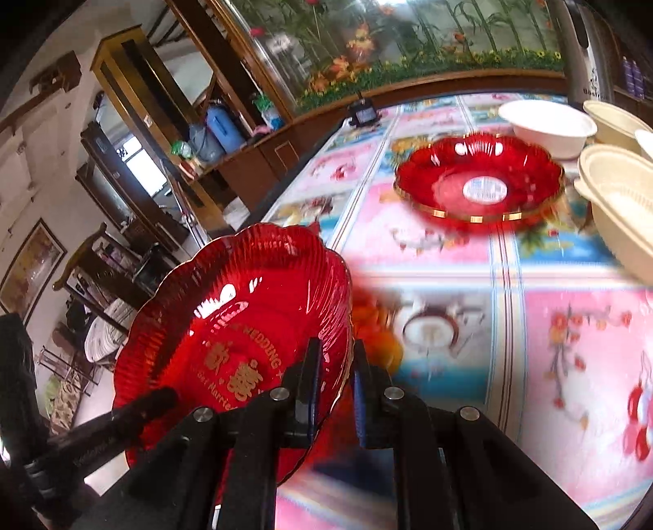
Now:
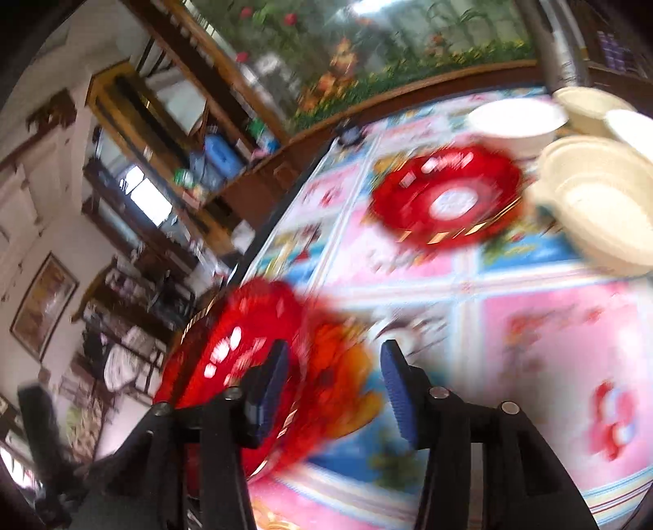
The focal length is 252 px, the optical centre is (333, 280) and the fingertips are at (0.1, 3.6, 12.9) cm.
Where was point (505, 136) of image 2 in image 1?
[543, 133]
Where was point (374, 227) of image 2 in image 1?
[397, 205]
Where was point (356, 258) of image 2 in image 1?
[376, 236]
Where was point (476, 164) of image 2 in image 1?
[511, 154]
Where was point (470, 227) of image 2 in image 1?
[506, 215]
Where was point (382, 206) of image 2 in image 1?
[408, 183]
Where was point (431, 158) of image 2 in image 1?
[462, 142]
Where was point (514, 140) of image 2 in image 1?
[548, 138]
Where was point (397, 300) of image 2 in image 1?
[428, 284]
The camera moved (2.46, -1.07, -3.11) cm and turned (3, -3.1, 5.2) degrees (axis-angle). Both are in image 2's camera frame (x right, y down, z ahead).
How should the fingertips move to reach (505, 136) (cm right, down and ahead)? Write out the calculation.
Match in image 1: (543, 133)
Lens distortion: too large to triangulate
Depth by eye ≈ 17.8 cm
Right of the camera ≈ 17.4 cm
Down from the camera ≈ -14.5 cm
Offset = (right, down, depth) - fingertips = (17.4, -14.5, 17.8) - (0.1, 3.6, 12.9) = (17.3, -18.1, 4.9) cm
Between the fingers? no
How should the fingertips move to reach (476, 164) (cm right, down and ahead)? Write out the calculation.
Match in image 1: (511, 154)
Lens distortion: too large to triangulate
Depth by eye ≈ 21.4 cm
Right of the camera ≈ 15.1 cm
Down from the camera ≈ -12.3 cm
Offset = (right, down, depth) - fingertips = (15.1, -12.3, 21.4) - (0.1, 3.6, 12.9) = (15.0, -15.9, 8.5) cm
Between the fingers? no
